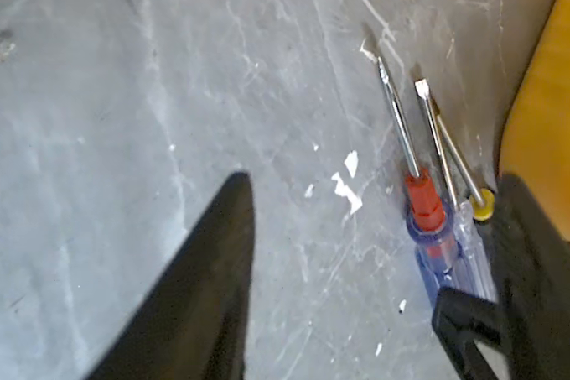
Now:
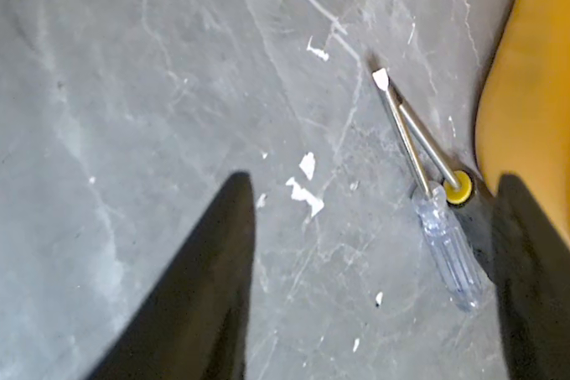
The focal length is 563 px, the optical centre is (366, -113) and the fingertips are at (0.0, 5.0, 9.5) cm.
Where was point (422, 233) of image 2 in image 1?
[446, 246]
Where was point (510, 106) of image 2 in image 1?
[536, 129]
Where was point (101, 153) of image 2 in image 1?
[181, 124]
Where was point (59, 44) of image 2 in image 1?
[158, 16]
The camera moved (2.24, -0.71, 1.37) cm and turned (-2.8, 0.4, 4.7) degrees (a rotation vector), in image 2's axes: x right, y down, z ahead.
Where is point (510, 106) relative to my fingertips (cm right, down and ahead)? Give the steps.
Match in image 1: (536, 129)
Lens distortion: small
Without the rotation = (536, 129) rotated by (2.8, -0.4, -4.7) degrees = (546, 82)
Parallax in x = 546 - 510 = 36 px
Pixels from centre = 546 - 366 = 180 px
Depth = (focal length × move right - pixels from centre × move ahead) / parallax = (563 × 2.24 - 180 × 1.37) / 36 = (1261.12 - 246.6) / 36 = 1014.52 / 36 = 28.2 cm
Right of the camera ≈ 7.2 cm
Down from the camera ≈ 10.3 cm
From the fingertips = (right, down, depth) - fingertips = (7.2, 10.3, 28.2) - (0.0, 5.0, 9.5) = (7.2, 5.3, 18.7) cm
Is that point where the fingertips would close? no
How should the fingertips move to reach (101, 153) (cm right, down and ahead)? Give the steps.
Match in image 1: (181, 124)
Lens distortion: small
Without the rotation = (181, 124) rotated by (2.8, -0.4, -4.7) degrees = (199, 107)
Parallax in x = 199 - 101 = 98 px
Pixels from centre = 199 - 366 = -167 px
Depth = (focal length × move right - pixels from centre × move ahead) / parallax = (563 × 2.24 - (-167) × 1.37) / 98 = (1261.12 - (-228.79)) / 98 = 1489.91 / 98 = 15.2 cm
Right of the camera ≈ -7.2 cm
Down from the camera ≈ 6.8 cm
From the fingertips = (right, down, depth) - fingertips = (-7.2, 6.8, 15.2) - (0.0, 5.0, 9.5) = (-7.2, 1.8, 5.7) cm
Is that point where the fingertips would close? no
